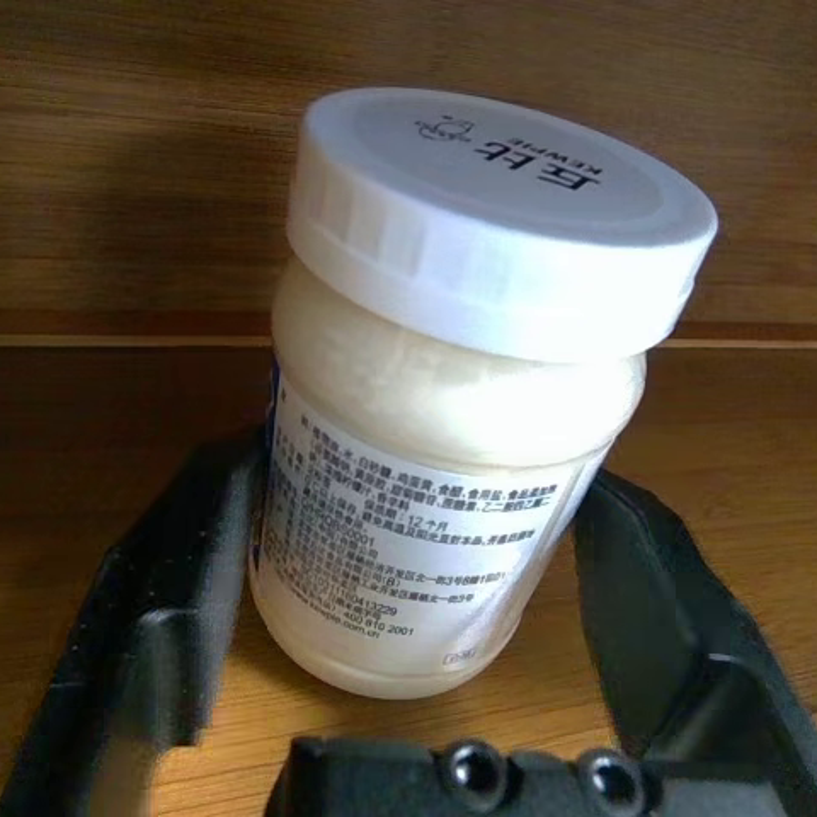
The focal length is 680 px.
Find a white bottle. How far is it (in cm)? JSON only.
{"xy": [487, 273], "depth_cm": 6.5}
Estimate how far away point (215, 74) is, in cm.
14.5
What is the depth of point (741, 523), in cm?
16.6
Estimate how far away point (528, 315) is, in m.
0.07
